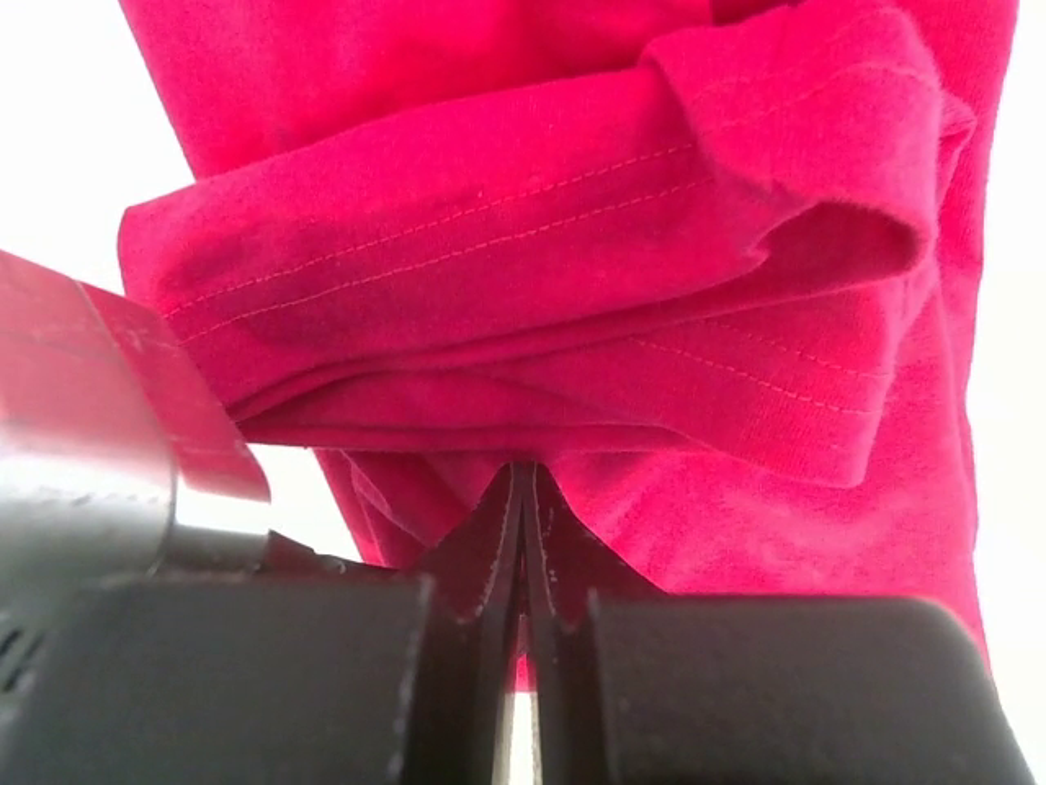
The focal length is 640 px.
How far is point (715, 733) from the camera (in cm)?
2.9
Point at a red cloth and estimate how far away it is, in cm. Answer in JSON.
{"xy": [644, 246], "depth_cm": 10.8}
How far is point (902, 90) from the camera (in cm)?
7.6
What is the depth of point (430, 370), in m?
0.135
